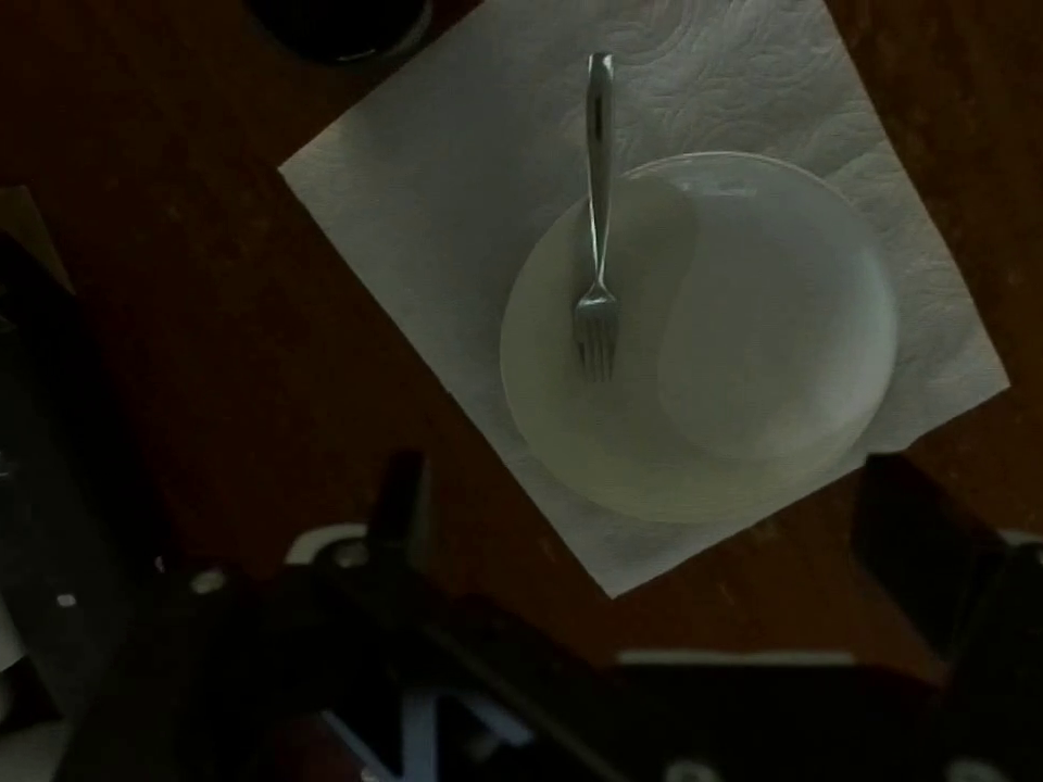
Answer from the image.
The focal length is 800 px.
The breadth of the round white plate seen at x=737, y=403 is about 0.215m.
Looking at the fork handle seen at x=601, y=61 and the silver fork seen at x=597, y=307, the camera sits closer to the fork handle.
